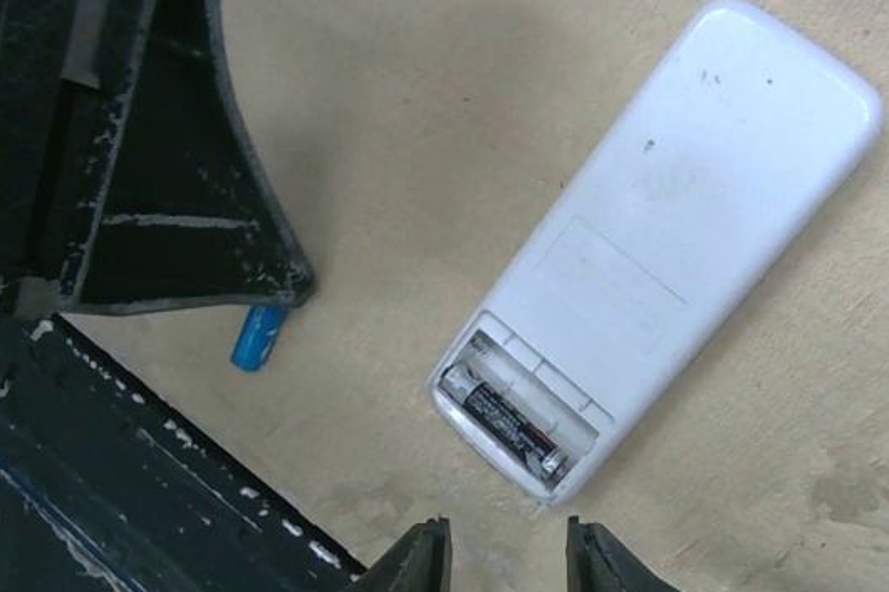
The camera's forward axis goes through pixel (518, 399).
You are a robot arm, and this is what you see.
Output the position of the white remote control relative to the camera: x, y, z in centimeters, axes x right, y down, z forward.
(3.7, -4.0, 18.2)
